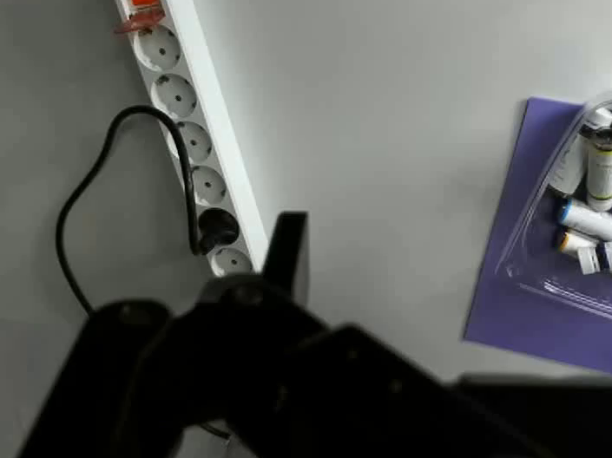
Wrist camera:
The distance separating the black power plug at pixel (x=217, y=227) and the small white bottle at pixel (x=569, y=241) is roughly 12.2 inches.
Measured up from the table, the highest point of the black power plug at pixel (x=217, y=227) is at 2.2 inches.
